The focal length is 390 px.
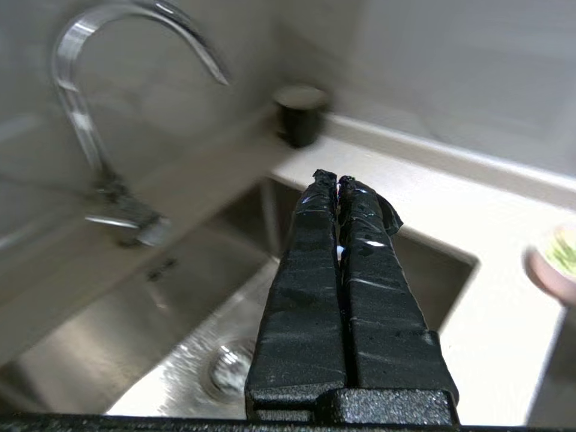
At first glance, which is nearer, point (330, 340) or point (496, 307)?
point (330, 340)

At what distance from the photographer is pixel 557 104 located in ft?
1.724

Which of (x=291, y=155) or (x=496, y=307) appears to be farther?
(x=291, y=155)

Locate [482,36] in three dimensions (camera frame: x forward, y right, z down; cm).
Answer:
(54.4, 27.2, -25.1)

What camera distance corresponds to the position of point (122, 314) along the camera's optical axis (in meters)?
0.572

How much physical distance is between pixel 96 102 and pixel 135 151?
9.6cm

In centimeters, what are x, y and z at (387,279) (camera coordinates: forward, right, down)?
(8.9, 2.3, 1.5)

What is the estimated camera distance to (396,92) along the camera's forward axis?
669 mm

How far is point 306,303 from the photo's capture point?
3.26 inches

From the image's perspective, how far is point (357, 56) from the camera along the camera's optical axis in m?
0.680

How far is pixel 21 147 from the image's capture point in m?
0.498

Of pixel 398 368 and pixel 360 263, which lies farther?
pixel 360 263

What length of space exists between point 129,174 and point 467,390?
1.813ft

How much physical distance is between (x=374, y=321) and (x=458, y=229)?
21.24 inches

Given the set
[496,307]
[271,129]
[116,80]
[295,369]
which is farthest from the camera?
[271,129]

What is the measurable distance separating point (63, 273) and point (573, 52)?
0.745 meters

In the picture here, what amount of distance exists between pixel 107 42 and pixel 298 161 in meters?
0.360

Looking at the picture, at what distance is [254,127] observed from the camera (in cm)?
79.9

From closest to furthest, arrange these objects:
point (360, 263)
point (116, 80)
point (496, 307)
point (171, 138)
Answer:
point (360, 263), point (496, 307), point (116, 80), point (171, 138)

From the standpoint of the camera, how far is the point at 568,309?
1.515ft

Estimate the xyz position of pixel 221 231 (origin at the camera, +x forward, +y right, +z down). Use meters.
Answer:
(0.676, -0.115, 0.027)

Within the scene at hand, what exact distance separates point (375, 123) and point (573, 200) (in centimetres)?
34.0

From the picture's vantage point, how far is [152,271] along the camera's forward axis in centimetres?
59.0
